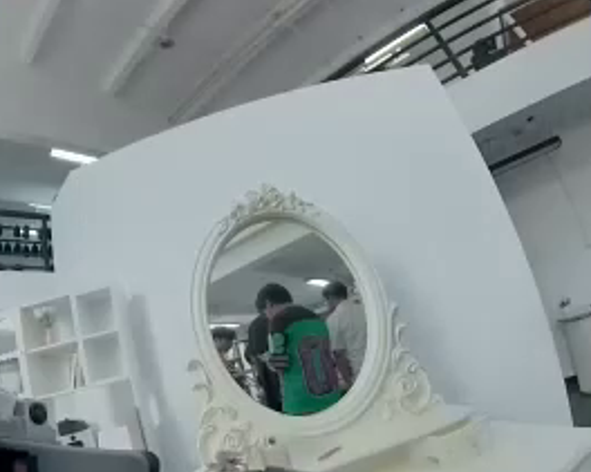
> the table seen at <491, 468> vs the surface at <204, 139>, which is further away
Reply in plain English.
The surface at <204, 139>.
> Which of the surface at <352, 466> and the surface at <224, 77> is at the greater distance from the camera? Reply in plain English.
The surface at <224, 77> is the farther one.
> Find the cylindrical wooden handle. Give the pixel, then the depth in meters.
I don't see the cylindrical wooden handle anywhere in the frame.
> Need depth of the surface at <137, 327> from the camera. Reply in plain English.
Its depth is about 2.02 m.
